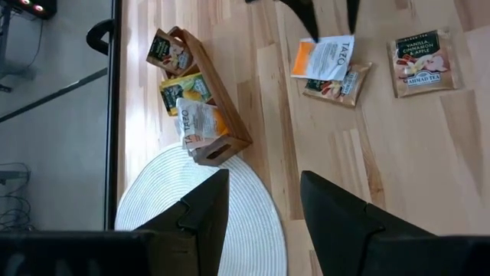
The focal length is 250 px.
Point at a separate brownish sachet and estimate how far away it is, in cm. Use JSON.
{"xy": [423, 58], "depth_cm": 30.1}
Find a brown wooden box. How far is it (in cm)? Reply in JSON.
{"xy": [215, 153], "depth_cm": 37.9}
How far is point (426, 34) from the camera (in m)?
0.304
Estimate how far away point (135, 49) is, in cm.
59.2
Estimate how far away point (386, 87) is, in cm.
31.9
